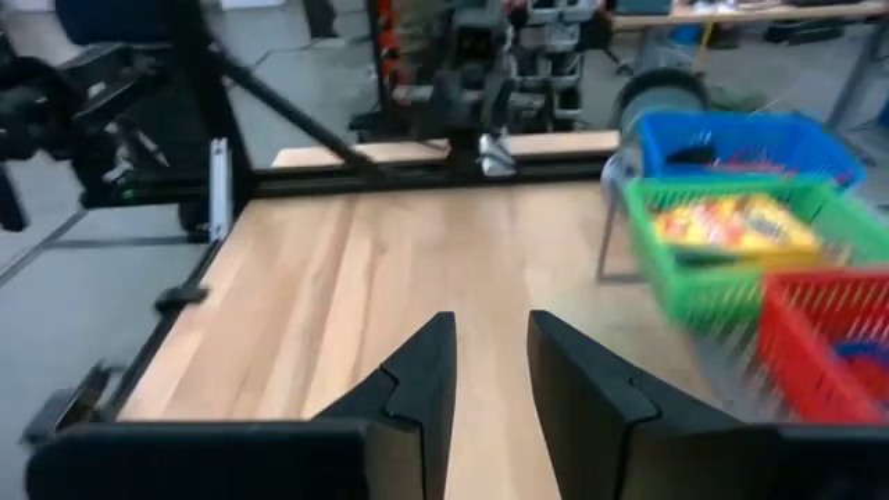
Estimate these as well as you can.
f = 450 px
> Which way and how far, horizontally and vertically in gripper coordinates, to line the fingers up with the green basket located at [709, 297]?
You'd move 155 millimetres right and 71 millimetres down.
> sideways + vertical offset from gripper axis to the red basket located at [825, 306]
It's 216 millimetres right and 68 millimetres down.
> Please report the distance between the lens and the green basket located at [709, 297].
Depth: 281 millimetres.
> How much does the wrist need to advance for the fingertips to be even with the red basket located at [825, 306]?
I'd say 142 millimetres.
